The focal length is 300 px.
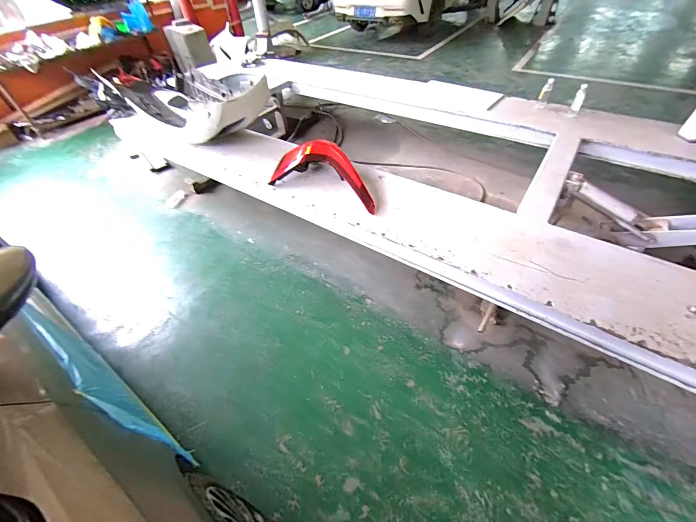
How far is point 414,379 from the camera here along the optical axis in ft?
4.96

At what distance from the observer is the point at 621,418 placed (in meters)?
1.34

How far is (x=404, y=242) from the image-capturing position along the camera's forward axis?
4.674 ft

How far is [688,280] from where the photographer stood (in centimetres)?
117.3

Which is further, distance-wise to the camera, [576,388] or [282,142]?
[282,142]

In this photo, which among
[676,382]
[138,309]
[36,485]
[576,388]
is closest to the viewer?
[36,485]

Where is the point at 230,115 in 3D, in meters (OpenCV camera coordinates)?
(-0.737, -0.913, 1.904)

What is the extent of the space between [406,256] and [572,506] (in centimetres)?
114.9

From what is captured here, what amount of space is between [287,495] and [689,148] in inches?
106.67

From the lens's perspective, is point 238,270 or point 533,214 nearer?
point 533,214

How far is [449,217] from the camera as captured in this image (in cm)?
147.8

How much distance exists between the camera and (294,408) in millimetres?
1476

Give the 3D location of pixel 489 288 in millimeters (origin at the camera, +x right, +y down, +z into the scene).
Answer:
(589, 115, 1259)

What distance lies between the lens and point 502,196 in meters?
2.37

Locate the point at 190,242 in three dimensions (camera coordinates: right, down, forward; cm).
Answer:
(-128.9, -15.1, 247.9)

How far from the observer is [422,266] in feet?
4.58

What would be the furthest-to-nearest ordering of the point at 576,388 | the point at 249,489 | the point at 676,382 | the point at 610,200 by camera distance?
1. the point at 610,200
2. the point at 576,388
3. the point at 249,489
4. the point at 676,382

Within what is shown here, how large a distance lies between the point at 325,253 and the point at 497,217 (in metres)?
1.15

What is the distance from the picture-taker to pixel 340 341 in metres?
1.68

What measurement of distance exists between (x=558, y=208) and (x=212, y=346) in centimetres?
219.7

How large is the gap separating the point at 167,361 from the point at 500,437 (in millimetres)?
1734

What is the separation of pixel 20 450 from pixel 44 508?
107 millimetres

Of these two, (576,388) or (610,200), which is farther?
(610,200)
